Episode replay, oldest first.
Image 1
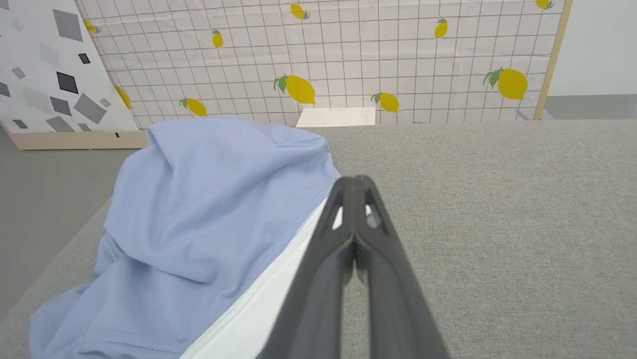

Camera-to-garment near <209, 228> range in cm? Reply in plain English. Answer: In this image, the depth of the garment near <209, 228> is roughly 26.2cm.
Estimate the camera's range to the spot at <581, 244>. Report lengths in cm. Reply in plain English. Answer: The z-distance from the camera to the spot at <581, 244> is 24.3cm.
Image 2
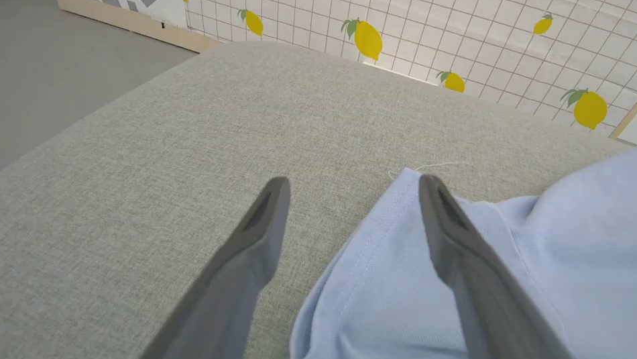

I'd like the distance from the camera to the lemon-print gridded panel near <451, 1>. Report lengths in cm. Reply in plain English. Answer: The camera is separated from the lemon-print gridded panel near <451, 1> by 71.5cm.
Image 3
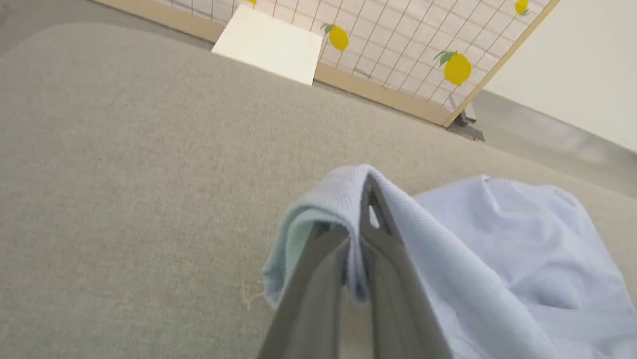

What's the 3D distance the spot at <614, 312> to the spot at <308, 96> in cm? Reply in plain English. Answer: The actual distance between the spot at <614, 312> and the spot at <308, 96> is close to 39.6cm.
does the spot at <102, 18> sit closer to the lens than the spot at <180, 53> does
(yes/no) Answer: No.
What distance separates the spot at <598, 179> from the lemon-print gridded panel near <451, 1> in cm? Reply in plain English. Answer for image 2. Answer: The direct distance between the spot at <598, 179> and the lemon-print gridded panel near <451, 1> works out to 65.9cm.
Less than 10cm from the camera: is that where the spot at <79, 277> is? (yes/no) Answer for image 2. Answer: No.
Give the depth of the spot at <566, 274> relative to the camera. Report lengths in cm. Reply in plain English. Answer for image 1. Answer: The spot at <566, 274> has a depth from the camera of 22.7cm.
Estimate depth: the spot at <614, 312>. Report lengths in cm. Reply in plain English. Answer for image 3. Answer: Looking through the camera, the spot at <614, 312> is about 29.9cm away.
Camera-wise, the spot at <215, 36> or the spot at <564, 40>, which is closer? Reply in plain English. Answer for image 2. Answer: Between the spot at <215, 36> and the spot at <564, 40>, the one that comes first in depth is the spot at <564, 40>.
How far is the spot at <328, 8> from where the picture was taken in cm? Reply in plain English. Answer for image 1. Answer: The scene depth at the spot at <328, 8> is 79.1cm.
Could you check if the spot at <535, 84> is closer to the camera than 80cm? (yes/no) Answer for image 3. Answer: No.
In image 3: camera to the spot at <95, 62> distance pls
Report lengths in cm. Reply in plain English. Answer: The spot at <95, 62> has a depth from the camera of 32.5cm.
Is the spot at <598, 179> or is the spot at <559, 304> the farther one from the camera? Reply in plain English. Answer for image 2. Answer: For the spot at <598, 179> versus the spot at <559, 304>, the deeper object is the spot at <598, 179>.
